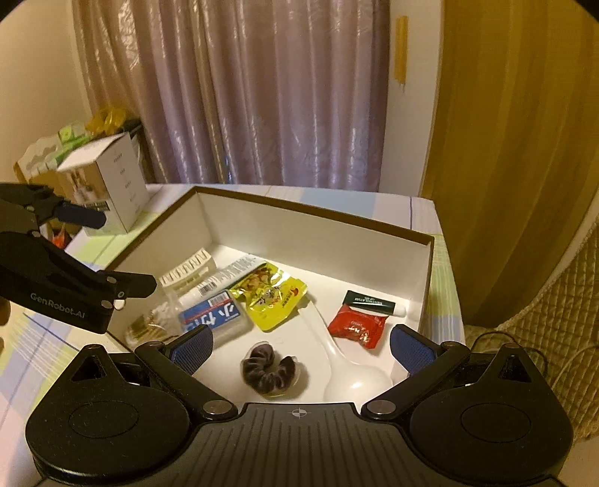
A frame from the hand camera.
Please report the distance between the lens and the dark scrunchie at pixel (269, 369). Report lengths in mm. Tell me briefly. Roughly 266 millimeters from the viewpoint.
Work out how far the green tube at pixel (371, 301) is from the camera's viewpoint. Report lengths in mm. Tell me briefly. That's 310 millimeters.
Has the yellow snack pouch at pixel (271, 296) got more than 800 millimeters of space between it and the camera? nope
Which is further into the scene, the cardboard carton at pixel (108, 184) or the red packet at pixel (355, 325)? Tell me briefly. The farther one is the cardboard carton.
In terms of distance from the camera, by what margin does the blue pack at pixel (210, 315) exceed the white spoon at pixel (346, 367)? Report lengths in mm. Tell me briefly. Depth difference is 51 millimeters.
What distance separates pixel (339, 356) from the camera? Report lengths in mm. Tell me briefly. It's about 269 millimeters away.
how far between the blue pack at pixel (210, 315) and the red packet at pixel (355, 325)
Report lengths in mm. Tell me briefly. Roughly 162 millimeters.
